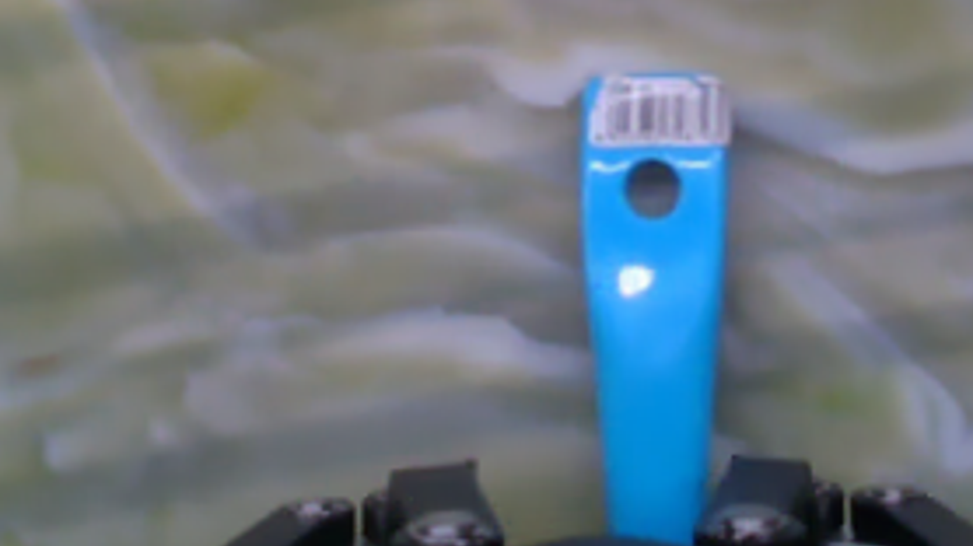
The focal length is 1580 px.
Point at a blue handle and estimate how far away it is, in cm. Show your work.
Location: (656, 117)
Edge pixels: (589, 309), (719, 309)
Apparent size = 719 - 589 = 130 px
Physical size: about 2.2 cm
Depth = focal length * physical size / apparent size = 1580 * 2.2 / 130 = 26.7 cm
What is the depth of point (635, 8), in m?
0.278
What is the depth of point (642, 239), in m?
0.266
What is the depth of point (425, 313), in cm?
28.1
